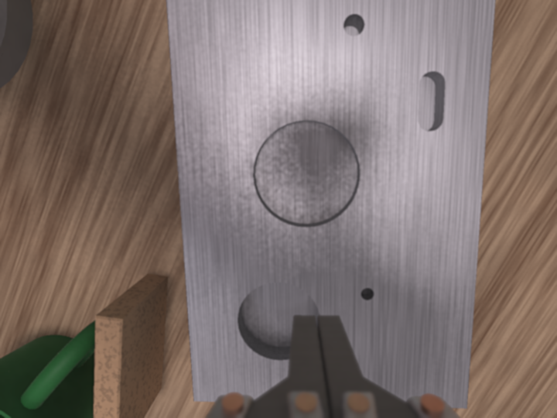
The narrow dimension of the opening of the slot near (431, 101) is 1.0cm.
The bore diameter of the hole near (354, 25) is 0.8cm.
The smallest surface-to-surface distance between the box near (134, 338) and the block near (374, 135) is 2.4cm.
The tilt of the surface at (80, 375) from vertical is 6°.
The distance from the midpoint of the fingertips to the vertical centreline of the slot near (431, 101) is 9.1cm.
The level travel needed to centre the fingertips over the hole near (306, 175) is 4.8cm.
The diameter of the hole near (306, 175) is 4.6cm.
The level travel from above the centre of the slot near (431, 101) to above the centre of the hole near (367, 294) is 8.6cm.
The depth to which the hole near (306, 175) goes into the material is 0.8cm.
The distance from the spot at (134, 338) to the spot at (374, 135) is 14.5cm.
